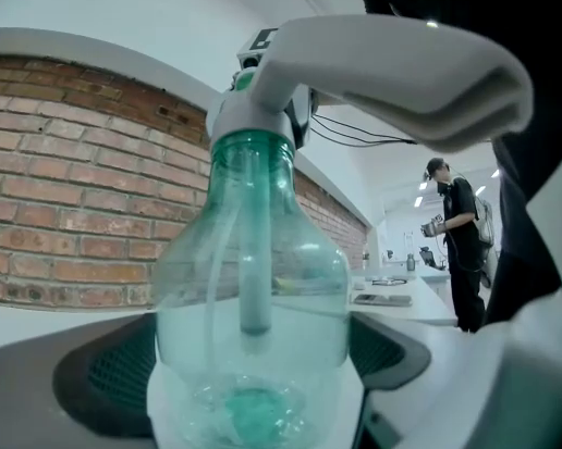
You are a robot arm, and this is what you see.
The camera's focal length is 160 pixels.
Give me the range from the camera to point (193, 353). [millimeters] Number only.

53

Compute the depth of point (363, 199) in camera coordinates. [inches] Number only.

83

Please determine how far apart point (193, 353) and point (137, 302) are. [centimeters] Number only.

41

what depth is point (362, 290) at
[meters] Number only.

0.58

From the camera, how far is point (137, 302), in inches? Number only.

11

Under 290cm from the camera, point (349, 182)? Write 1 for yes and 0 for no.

1

